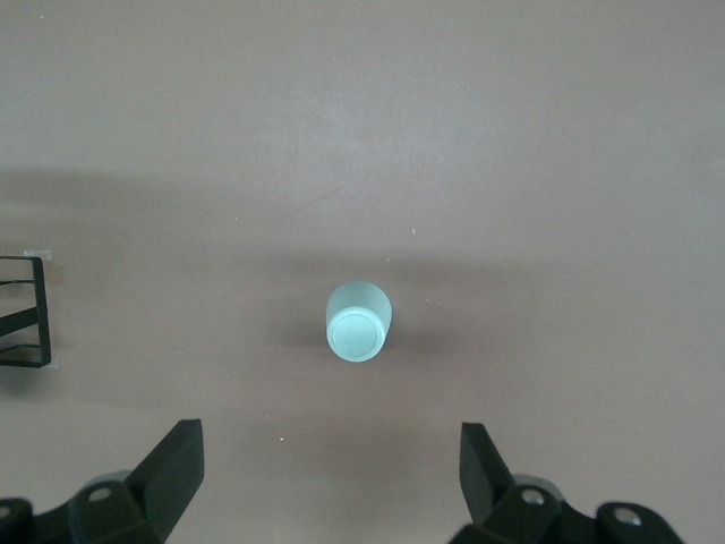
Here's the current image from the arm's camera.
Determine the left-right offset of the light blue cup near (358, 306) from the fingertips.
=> 0.007 meters right, more or less.
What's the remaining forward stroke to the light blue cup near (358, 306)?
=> That'd be 0.265 meters.
